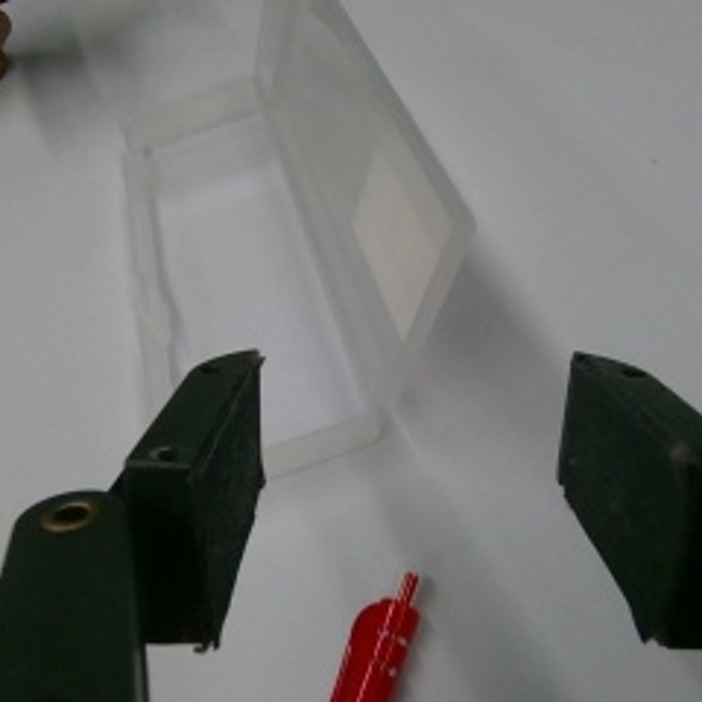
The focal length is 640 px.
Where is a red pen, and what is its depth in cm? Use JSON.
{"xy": [384, 630], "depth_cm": 17.0}
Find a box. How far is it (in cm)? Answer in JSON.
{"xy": [302, 217], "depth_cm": 28.0}
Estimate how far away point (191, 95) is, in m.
0.35
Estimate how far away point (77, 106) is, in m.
0.38
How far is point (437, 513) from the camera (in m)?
0.19
